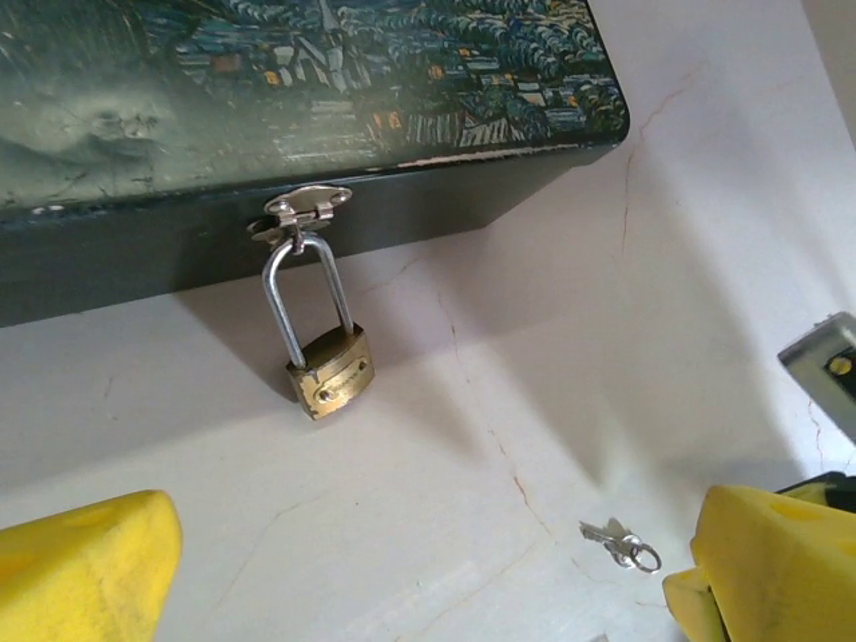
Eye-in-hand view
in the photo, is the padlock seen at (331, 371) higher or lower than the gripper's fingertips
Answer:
In the photo, the padlock seen at (331, 371) appears higher than the gripper's fingertips.
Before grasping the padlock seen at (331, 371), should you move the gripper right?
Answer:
nope
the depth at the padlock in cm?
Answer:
In camera coordinates, the padlock has a depth of 18.2 centimetres.
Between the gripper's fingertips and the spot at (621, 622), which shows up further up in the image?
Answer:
In the image, the gripper's fingertips appear further up.
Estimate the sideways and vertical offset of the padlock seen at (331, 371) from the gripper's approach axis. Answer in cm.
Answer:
The sideways and vertical offset from the gripper's axis to the padlock seen at (331, 371) is 3.6 centimetres left and 2.3 centimetres down.
